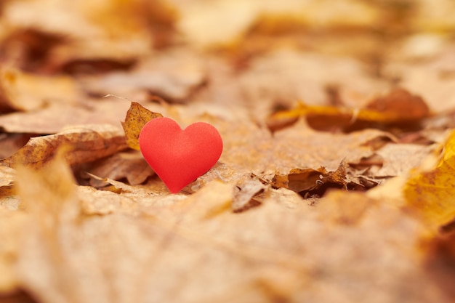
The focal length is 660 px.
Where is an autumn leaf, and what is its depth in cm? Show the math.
Position in the image: (353, 116)
Edges: (267, 120), (427, 106)
Size in the image = sqrt((427 - 267)^2 + (120 - 106)^2) = 161 px
Real size: about 10.1 cm
Distance from the camera = focal length * real size / size in the image = 660 * 10.1 / 161 = 41.4 cm
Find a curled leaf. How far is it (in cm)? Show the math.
Position in the image: (137, 123)
Edges: (128, 145), (142, 106)
Size in the image = sqrt((142 - 128)^2 + (145 - 106)^2) = 41 px
Real size: about 2.0 cm
Distance from the camera = focal length * real size / size in the image = 660 * 2.0 / 41 = 32.2 cm
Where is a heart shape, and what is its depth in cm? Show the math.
Position in the image: (179, 150)
Edges: (139, 145), (220, 155)
Size in the image = sqrt((220 - 139)^2 + (155 - 145)^2) = 82 px
Real size: about 3.8 cm
Distance from the camera = focal length * real size / size in the image = 660 * 3.8 / 82 = 30.6 cm
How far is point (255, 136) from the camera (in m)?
0.37
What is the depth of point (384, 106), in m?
0.41
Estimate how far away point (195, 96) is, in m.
0.49
